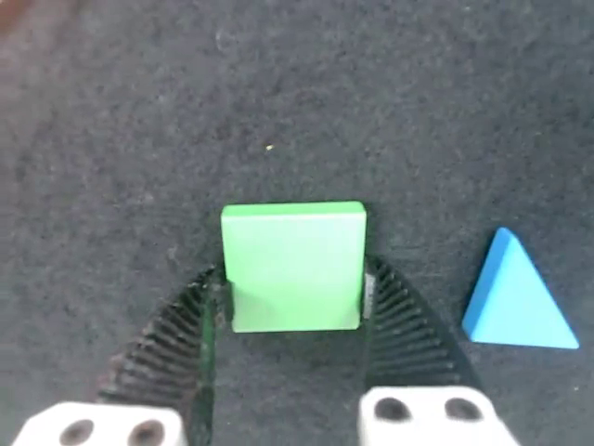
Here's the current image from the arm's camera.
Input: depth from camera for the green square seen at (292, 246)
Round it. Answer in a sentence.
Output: The green square seen at (292, 246) sits about 11 centimeters away.
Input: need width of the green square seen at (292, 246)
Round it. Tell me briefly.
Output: Something like 4 centimeters.
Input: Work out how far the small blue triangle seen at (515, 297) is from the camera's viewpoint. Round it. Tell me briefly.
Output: 12 centimeters, roughly.
